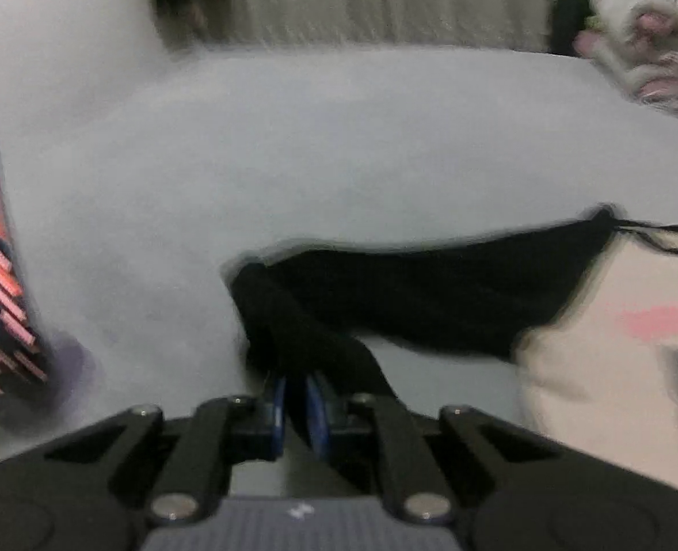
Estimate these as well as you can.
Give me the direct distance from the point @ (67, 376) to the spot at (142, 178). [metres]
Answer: 0.321
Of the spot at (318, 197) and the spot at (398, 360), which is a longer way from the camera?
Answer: spot at (318, 197)
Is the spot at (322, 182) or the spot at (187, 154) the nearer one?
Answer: spot at (322, 182)
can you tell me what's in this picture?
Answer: a gripper is at a crumpled black piece of fabric on a pale grey surface, with a beige item with a pink patch beside it, a dark thing with pink and orange streaks at the left edge, and a white and pink rolled-up bundle in the top right corner.
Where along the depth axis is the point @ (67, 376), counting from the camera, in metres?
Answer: 0.235
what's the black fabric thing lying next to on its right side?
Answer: it's next to a beige item with a pink patch on it.
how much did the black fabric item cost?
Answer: i can't tell its price from the photo.
